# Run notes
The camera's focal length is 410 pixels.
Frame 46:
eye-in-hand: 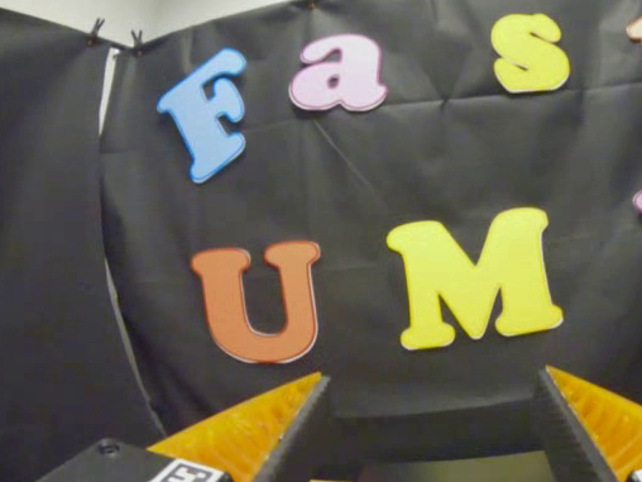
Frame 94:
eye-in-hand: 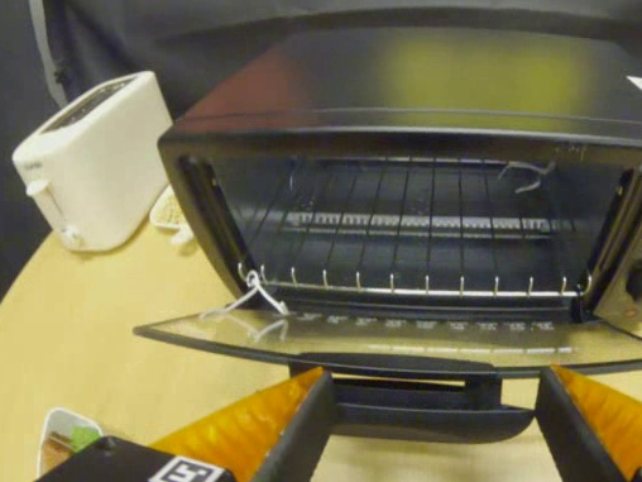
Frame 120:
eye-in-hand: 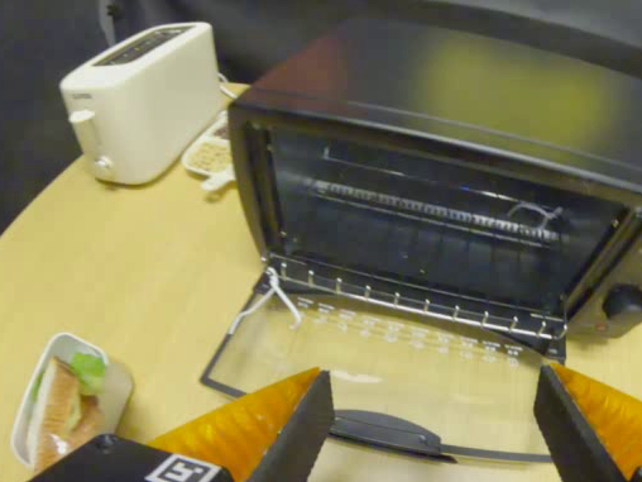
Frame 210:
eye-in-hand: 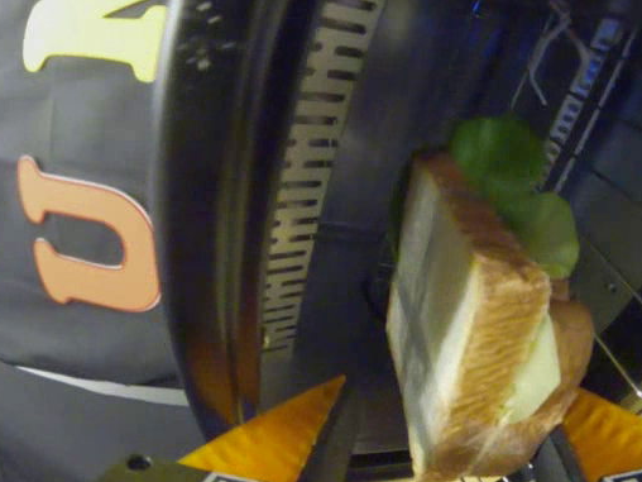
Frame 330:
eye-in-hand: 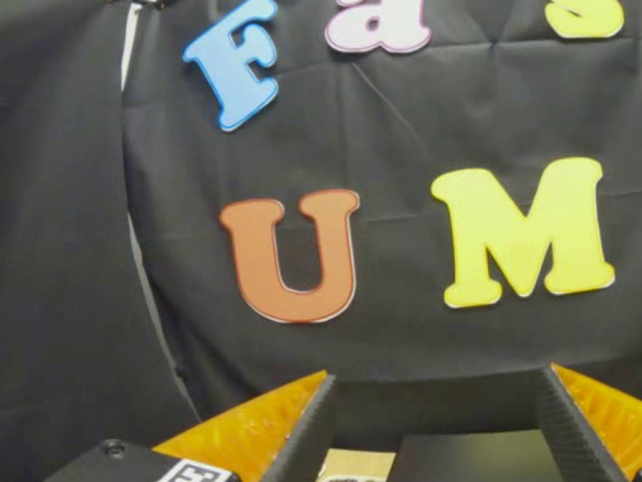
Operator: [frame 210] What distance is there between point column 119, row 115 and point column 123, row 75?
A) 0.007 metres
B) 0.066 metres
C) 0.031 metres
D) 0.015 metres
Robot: B) 0.066 metres
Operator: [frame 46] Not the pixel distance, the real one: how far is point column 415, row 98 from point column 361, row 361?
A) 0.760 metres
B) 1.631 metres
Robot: A) 0.760 metres
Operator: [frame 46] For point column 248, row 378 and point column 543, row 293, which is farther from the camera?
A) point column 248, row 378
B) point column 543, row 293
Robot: A) point column 248, row 378
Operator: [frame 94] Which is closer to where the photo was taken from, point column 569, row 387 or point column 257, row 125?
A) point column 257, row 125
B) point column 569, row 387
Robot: B) point column 569, row 387
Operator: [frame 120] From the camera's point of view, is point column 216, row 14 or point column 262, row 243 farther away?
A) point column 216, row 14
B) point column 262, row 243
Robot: A) point column 216, row 14
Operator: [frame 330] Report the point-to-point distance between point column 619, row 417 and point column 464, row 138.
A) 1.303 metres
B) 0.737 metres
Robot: B) 0.737 metres
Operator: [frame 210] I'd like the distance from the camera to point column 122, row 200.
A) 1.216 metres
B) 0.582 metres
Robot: B) 0.582 metres
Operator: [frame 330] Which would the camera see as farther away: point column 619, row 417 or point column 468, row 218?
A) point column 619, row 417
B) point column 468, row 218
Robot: B) point column 468, row 218
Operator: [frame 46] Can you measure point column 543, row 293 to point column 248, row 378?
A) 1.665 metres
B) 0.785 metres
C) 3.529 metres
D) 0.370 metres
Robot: B) 0.785 metres
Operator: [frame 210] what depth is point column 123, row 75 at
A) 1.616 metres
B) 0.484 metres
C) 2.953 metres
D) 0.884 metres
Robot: B) 0.484 metres
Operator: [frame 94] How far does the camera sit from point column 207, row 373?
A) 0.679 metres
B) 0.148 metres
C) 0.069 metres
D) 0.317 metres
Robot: D) 0.317 metres
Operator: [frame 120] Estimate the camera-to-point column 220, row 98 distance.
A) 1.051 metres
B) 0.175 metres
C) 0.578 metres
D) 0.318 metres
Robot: C) 0.578 metres
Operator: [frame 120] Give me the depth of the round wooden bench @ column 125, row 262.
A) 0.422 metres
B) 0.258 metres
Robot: A) 0.422 metres
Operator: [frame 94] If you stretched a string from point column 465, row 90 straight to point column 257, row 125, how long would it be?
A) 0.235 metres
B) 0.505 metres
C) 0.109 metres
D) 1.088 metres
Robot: C) 0.109 metres
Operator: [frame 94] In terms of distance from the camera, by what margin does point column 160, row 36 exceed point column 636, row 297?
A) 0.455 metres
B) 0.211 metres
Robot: A) 0.455 metres
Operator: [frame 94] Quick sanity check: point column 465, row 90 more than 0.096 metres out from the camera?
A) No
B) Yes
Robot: B) Yes
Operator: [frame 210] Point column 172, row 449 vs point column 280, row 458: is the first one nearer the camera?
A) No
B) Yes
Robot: A) No
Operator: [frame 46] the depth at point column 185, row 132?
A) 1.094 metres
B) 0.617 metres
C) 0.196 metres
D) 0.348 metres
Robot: A) 1.094 metres
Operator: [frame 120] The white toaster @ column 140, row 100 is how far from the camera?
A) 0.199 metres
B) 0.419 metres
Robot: B) 0.419 metres
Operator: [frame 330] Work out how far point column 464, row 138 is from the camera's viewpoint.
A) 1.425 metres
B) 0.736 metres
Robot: B) 0.736 metres
